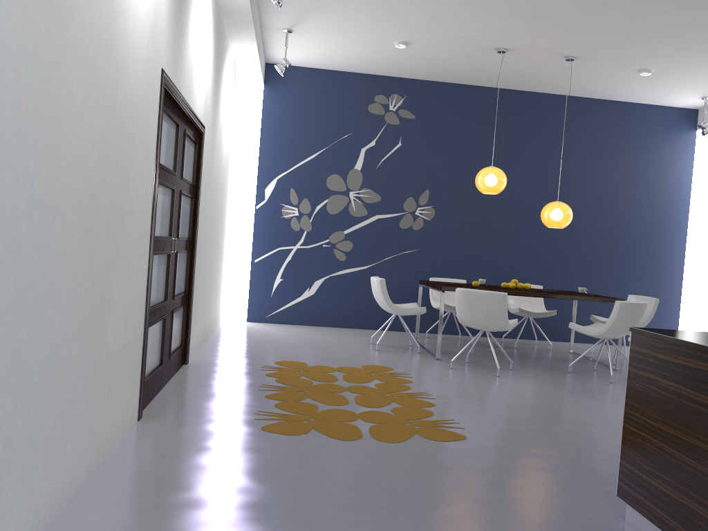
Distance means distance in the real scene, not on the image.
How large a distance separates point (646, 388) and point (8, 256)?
8.02ft

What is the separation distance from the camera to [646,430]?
2.57 meters

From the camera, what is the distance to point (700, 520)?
2.21 meters

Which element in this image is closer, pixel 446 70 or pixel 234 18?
pixel 234 18

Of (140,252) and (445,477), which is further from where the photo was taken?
(140,252)

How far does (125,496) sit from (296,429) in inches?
49.4

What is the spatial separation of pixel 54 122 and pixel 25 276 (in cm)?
53

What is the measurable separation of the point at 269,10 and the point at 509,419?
4694 millimetres

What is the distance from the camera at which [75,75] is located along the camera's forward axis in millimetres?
2204

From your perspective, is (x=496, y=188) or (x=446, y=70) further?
(x=446, y=70)

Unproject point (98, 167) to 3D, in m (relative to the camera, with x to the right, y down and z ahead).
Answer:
(-1.06, -0.41, 2.54)

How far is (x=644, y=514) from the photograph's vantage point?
2539 mm

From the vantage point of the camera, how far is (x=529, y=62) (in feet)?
24.2

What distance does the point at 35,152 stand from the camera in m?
1.92

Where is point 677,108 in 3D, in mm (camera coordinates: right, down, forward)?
(4677, -2271, 8852)

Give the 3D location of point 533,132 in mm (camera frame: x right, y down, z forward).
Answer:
(2528, -1875, 8639)

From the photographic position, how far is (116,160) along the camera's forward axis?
2789 mm

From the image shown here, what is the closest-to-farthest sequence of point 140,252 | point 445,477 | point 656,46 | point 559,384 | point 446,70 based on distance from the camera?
point 445,477 → point 140,252 → point 559,384 → point 656,46 → point 446,70

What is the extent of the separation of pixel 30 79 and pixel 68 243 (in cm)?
64

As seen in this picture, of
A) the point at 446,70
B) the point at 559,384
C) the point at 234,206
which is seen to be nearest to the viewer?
the point at 559,384

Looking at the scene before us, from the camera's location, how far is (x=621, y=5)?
18.3 feet

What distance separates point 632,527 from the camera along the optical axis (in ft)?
8.67

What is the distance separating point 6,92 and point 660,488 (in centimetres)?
269
